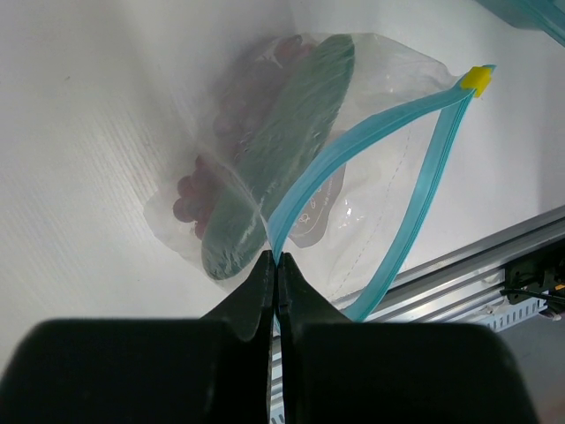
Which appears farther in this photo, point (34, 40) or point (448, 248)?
point (448, 248)

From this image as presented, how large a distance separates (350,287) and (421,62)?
0.25 m

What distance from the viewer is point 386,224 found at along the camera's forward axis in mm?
398

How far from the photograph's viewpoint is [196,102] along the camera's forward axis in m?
0.29

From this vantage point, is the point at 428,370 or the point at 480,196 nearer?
the point at 428,370

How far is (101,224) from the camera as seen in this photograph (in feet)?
1.01

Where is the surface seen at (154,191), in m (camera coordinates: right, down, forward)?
(-0.115, -0.021, 0.307)

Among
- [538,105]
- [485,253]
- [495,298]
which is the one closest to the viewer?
[538,105]

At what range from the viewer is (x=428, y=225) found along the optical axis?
39.9cm

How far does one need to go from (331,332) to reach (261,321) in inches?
1.80

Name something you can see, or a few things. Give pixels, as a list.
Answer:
- blue zipper [353, 149]

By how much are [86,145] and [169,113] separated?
2.84 inches

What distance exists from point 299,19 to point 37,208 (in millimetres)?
272

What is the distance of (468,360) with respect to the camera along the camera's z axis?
3.2 cm

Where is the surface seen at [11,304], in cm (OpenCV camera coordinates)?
(-25.0, 8.2, 31.3)

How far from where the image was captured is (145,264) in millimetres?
331

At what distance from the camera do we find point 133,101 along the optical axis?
0.907 ft

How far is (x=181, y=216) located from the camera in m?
0.32
